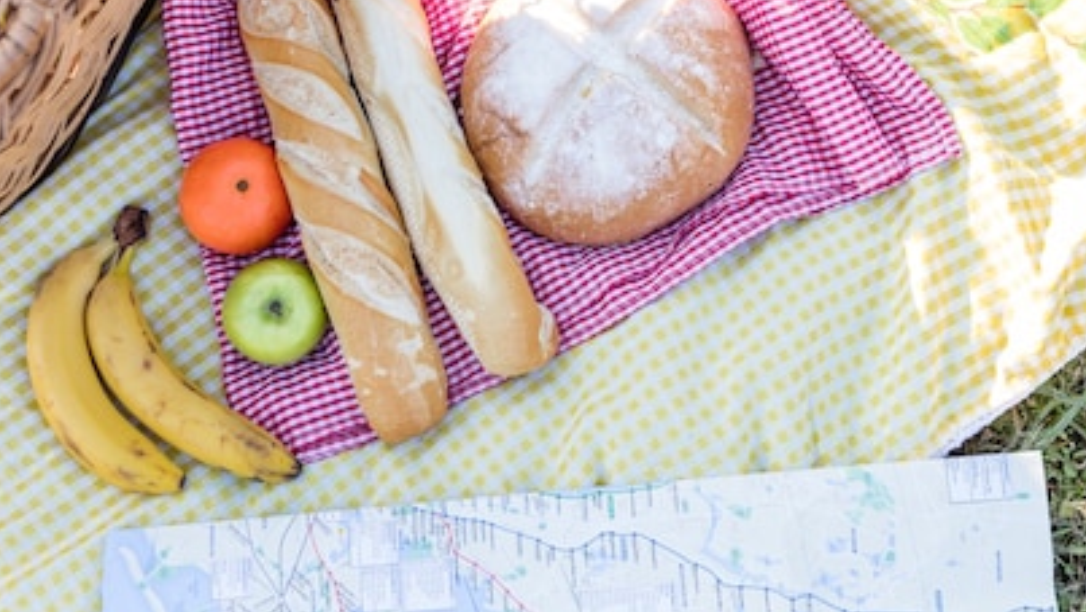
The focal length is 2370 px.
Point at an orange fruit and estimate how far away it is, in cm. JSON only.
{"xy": [235, 195], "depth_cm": 153.3}
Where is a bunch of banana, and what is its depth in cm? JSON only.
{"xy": [128, 378], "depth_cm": 152.6}
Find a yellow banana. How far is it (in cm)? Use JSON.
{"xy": [84, 384], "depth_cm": 153.1}
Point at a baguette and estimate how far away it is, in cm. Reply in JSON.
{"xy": [340, 200], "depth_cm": 151.4}
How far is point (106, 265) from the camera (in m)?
1.57
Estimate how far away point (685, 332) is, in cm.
155.8
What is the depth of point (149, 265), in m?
1.59
